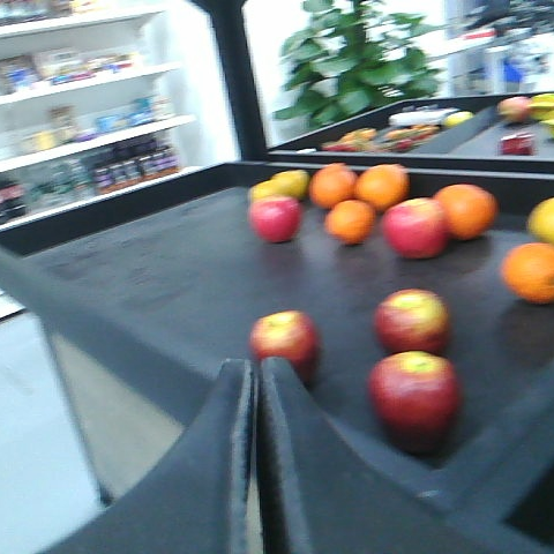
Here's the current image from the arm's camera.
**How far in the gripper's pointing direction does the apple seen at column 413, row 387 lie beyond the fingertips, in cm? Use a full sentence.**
Moving straight along its axis, the tool tip reaches the level of the apple seen at column 413, row 387 after 30.3 cm.

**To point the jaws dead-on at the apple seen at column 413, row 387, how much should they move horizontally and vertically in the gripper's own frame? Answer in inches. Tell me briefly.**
It's 5.4 in to the right and 7.8 in down.

